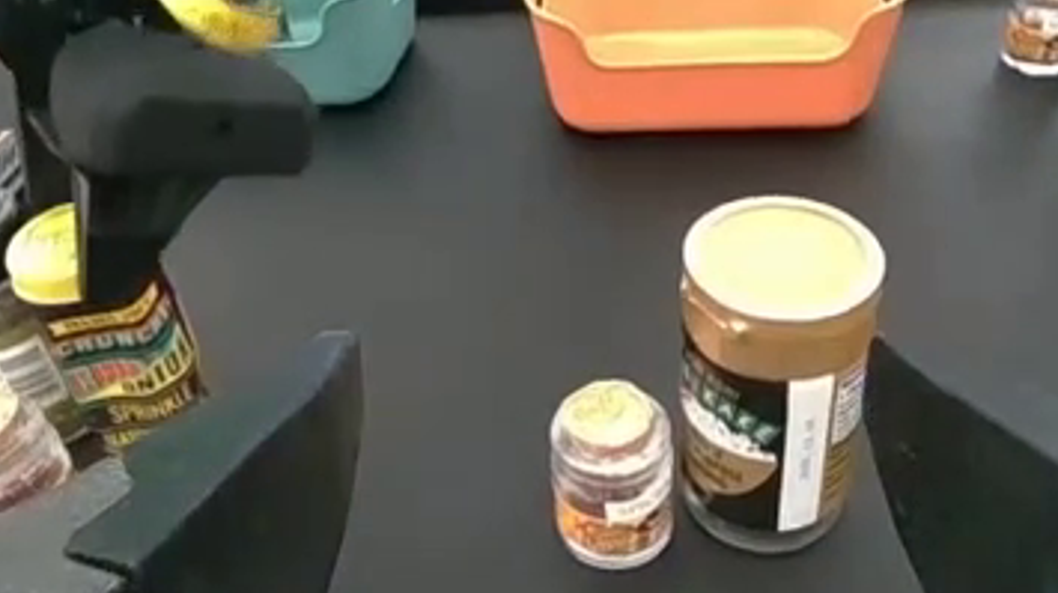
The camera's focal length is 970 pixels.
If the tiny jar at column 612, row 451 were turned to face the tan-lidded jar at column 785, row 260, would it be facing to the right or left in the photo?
right
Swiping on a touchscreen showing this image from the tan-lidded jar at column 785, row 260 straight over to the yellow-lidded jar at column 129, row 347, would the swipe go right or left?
left
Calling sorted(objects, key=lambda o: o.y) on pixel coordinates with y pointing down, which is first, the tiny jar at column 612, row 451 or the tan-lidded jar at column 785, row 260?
the tan-lidded jar
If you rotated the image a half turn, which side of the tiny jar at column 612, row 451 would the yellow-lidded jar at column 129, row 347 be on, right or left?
right
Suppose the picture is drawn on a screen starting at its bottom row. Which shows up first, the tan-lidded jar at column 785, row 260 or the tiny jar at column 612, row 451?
the tiny jar
